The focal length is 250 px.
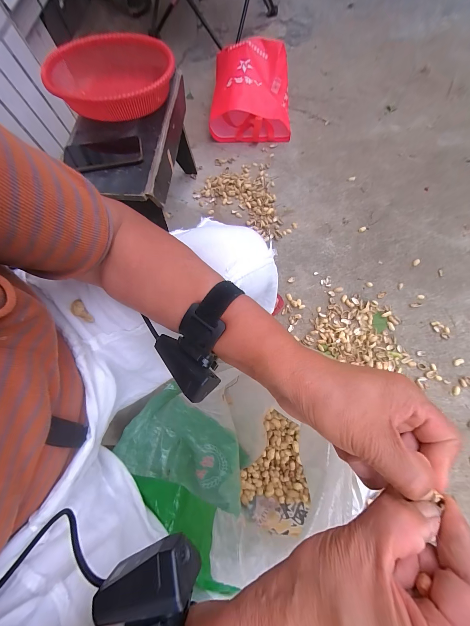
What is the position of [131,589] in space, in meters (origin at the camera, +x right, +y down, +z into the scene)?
(-0.068, 0.182, 0.164)

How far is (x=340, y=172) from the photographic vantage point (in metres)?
0.944

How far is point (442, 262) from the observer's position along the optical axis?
0.803m

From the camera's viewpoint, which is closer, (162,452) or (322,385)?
(322,385)

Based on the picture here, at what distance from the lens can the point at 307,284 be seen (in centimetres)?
78.2

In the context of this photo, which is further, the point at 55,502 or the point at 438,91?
the point at 438,91

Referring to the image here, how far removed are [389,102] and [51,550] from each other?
5.478 ft

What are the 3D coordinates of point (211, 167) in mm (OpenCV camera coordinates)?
(-94, -589, 1012)

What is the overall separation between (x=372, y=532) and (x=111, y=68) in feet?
3.538

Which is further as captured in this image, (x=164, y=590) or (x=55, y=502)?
(x=55, y=502)

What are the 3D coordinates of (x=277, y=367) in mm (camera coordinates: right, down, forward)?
(31, 40, 182)

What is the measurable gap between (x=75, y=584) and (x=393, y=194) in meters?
1.195

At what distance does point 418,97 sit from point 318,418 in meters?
1.598

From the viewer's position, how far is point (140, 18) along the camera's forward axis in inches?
62.66

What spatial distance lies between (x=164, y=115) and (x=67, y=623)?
2.679 ft

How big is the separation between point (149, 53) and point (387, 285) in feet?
3.013

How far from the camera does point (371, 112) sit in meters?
1.063

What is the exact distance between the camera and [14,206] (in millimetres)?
161

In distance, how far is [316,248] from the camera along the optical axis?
833 mm

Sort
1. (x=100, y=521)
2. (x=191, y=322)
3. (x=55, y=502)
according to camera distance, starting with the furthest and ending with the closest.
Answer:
(x=100, y=521) → (x=55, y=502) → (x=191, y=322)

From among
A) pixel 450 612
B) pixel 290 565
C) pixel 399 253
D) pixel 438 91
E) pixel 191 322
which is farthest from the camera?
pixel 438 91

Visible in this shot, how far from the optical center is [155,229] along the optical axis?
0.785ft

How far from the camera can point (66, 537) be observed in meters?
0.262
